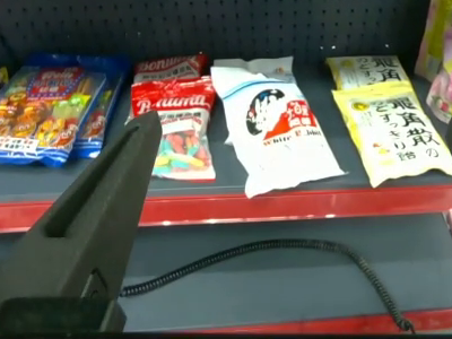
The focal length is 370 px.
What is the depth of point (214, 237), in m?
0.823
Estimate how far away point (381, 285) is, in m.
0.740
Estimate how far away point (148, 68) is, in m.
0.608
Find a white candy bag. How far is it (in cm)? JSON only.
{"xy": [285, 156], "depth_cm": 45.7}
